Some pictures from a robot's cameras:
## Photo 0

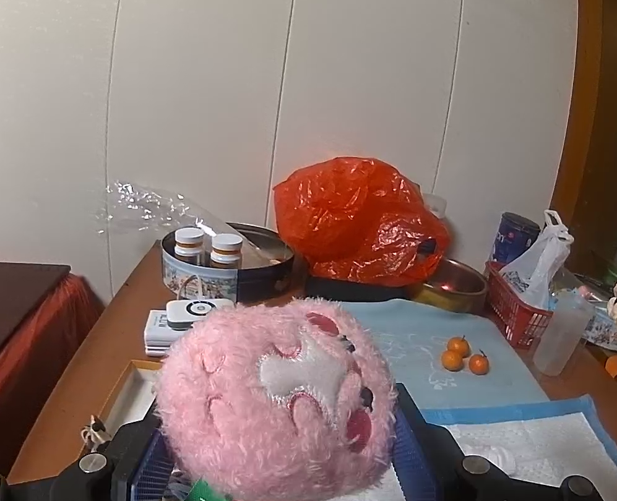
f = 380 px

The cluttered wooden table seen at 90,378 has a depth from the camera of 16.2 in.
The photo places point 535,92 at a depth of 32.6 in.
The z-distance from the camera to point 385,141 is 33.6 in.
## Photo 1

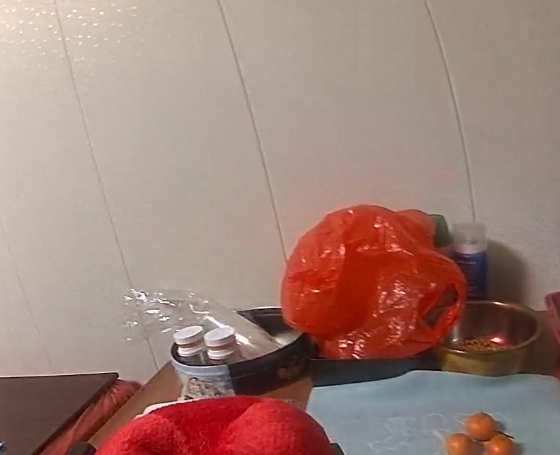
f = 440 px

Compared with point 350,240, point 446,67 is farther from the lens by 4.6 in.
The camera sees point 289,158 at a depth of 34.1 in.
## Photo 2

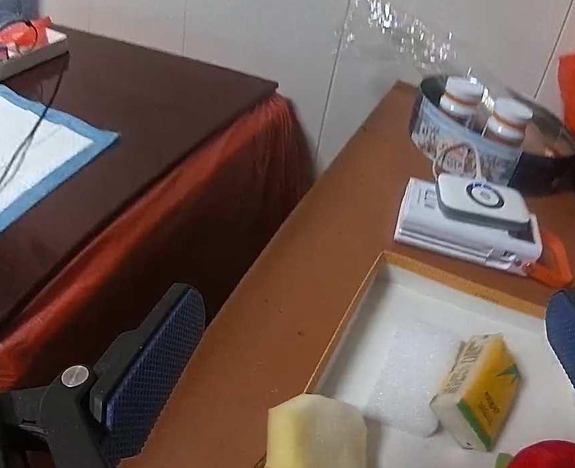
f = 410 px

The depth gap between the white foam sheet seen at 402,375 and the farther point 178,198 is 11.0 in.
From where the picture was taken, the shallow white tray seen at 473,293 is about 13.1 in away.
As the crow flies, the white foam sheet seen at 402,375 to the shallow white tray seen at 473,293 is 4.0 in.
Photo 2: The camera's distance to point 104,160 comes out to 22.1 in.
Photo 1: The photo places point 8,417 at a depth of 34.5 in.
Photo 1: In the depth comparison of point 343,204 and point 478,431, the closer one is point 478,431.
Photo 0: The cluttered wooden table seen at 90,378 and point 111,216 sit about 18.0 in from each other.
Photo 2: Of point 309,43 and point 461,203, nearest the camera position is point 461,203.
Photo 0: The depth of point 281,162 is 33.4 in.
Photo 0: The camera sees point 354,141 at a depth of 33.4 in.
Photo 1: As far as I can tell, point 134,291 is 36.4 in from the camera.
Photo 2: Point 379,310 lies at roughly 13.3 in from the camera.
